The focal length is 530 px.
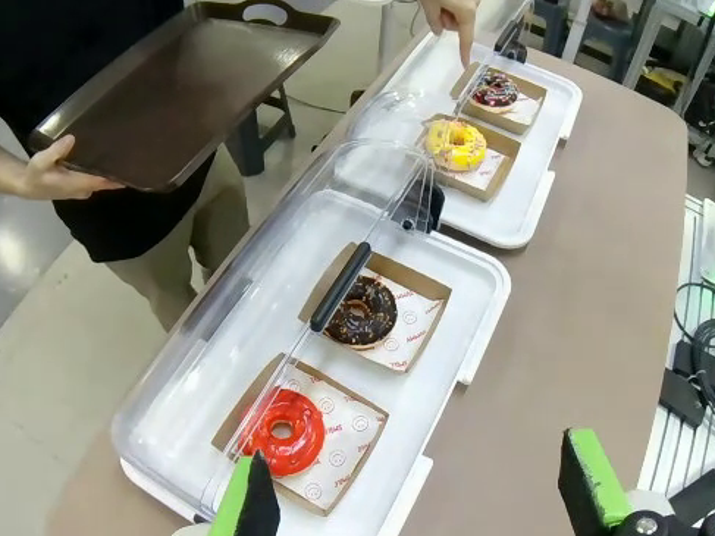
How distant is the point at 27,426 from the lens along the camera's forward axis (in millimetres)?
1377

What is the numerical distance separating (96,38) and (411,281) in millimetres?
520

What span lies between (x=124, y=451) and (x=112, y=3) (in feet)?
1.74

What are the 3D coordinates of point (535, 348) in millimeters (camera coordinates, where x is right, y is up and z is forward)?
(239, -107, 684)

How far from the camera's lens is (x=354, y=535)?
19.92 inches

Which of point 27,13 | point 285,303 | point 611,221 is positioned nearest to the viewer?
point 27,13

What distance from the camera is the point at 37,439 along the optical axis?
1.36m

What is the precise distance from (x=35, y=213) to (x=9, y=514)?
1172 mm

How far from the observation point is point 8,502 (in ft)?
4.02

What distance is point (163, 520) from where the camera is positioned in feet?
1.71

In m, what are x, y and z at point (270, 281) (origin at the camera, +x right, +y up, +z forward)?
(-0.112, -0.017, 0.685)

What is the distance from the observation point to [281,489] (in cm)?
51.0

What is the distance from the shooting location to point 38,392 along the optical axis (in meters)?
1.45

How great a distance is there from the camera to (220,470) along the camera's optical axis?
0.53m

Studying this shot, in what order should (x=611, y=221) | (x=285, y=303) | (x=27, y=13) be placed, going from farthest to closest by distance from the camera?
(x=611, y=221) > (x=285, y=303) > (x=27, y=13)

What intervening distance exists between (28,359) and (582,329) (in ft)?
5.33

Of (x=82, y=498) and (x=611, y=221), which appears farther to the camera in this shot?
(x=611, y=221)

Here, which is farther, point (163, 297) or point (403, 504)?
point (163, 297)

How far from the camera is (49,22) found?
1.645 ft

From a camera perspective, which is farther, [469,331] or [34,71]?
[469,331]

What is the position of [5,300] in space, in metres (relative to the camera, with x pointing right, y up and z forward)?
(-1.256, -0.096, 1.611)

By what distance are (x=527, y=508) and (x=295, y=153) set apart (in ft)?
5.64

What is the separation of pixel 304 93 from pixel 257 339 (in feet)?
6.04
